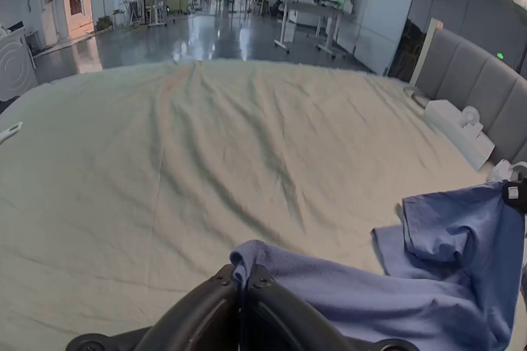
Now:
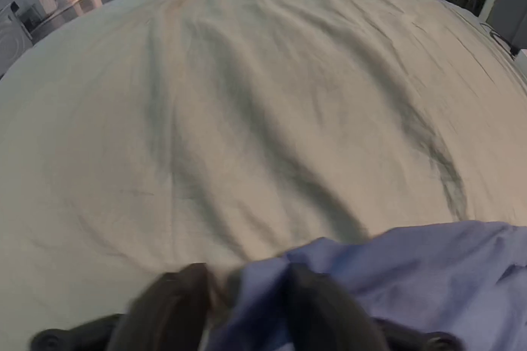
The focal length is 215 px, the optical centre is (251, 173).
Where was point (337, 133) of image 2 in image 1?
[229, 163]
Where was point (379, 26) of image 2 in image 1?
[281, 110]
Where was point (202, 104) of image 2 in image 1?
[176, 149]
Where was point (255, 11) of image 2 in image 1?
[210, 103]
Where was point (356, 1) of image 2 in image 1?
[276, 92]
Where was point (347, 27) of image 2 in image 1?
[258, 113]
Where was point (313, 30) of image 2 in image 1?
[237, 116]
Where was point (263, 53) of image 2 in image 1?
[207, 129]
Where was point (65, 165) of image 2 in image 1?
[104, 167]
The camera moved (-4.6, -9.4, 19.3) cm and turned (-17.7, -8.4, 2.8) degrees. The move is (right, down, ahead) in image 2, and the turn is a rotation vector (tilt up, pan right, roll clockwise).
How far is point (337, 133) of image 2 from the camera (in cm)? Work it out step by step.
Same point in image 1: (229, 163)
Lens distortion: too large to triangulate
Depth by eye ≈ 13.6 cm
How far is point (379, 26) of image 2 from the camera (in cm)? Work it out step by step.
Same point in image 1: (281, 110)
Lens distortion: too large to triangulate
Depth by eye ≈ 21.1 cm
